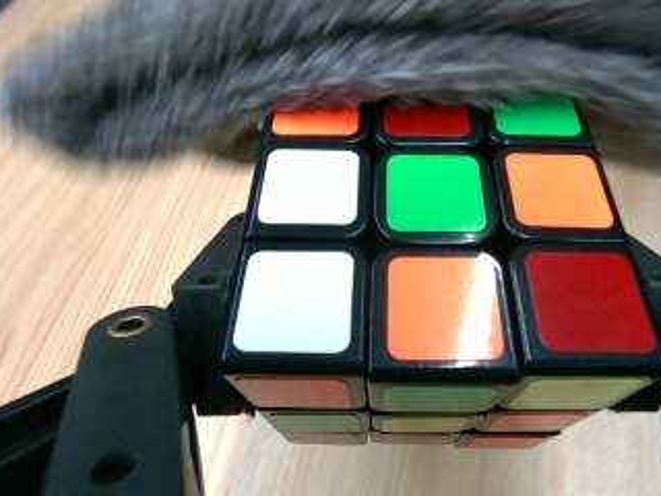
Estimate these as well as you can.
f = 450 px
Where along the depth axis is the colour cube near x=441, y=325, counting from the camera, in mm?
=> Estimated at 67 mm.
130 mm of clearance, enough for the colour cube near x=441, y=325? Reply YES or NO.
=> YES
